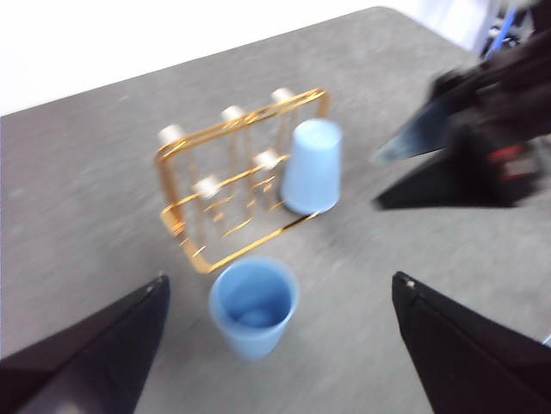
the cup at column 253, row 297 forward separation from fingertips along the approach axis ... 27.1 centimetres.
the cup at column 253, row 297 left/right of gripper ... Left.
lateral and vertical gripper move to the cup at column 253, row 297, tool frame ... Left 3.3 centimetres; down 18.4 centimetres.
